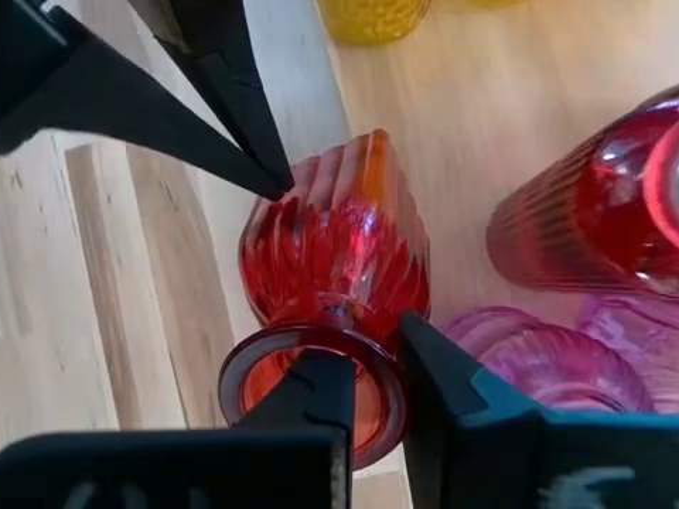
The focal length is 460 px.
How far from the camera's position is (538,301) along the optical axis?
0.23 metres

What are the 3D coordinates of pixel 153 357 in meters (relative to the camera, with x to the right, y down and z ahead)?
(-0.119, 0.065, 0.289)

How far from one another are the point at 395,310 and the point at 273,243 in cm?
3.7

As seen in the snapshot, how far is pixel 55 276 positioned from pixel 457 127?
26.9cm

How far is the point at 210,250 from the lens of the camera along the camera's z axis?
290 millimetres

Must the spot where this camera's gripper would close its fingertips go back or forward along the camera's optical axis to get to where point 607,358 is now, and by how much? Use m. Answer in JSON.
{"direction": "forward", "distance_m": 0.028}

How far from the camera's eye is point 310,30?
292 millimetres

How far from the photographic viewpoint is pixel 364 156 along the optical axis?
14.4 cm

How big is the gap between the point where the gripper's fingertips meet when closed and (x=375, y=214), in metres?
0.03

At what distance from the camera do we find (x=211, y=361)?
285mm

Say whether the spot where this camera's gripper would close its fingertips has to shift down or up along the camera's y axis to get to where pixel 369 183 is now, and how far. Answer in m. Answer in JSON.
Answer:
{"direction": "up", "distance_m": 0.039}

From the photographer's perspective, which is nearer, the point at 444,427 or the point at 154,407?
the point at 444,427

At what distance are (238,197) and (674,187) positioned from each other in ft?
0.77

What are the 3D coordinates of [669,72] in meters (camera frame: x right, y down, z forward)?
(0.161, -0.089, 0.227)

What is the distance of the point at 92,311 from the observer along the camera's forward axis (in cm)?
29.6

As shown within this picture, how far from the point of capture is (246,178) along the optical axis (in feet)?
0.42

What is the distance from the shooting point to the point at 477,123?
0.772ft

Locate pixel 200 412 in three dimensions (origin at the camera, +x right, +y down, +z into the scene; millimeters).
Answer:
(-87, 98, 284)

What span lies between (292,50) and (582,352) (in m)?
0.24

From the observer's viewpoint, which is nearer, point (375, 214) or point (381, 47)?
point (375, 214)

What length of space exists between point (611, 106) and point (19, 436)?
402 millimetres

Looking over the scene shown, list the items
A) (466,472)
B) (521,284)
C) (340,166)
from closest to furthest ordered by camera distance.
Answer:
(466,472) → (340,166) → (521,284)

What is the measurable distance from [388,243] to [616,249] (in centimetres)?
5.6

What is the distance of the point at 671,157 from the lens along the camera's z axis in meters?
0.10

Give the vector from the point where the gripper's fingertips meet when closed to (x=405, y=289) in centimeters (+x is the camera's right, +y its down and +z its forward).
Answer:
(0.9, -0.9, 1.3)

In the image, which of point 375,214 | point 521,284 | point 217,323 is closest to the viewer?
point 375,214

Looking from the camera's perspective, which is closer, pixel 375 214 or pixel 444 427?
pixel 444 427
